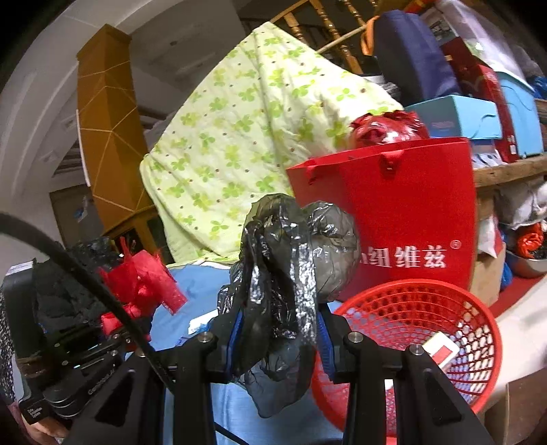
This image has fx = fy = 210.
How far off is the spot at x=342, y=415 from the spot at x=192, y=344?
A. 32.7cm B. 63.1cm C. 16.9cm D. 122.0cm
C
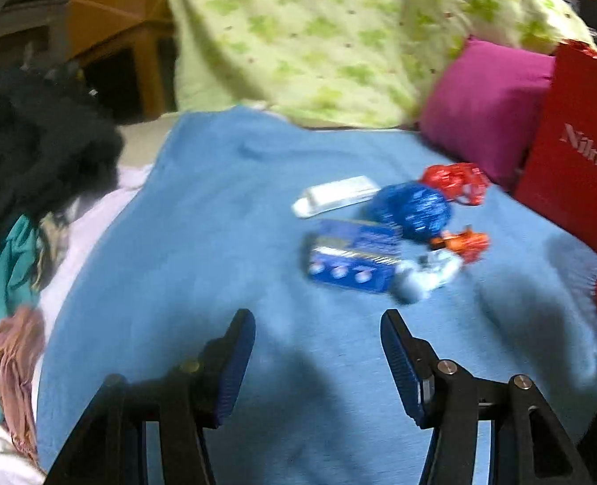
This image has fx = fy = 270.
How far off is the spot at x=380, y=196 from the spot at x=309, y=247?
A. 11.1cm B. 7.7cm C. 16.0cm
A
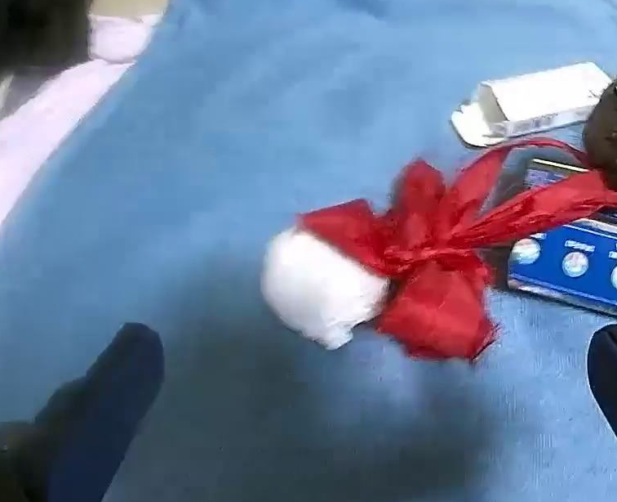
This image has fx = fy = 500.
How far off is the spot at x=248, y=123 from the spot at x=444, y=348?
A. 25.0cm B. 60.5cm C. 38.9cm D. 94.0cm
A
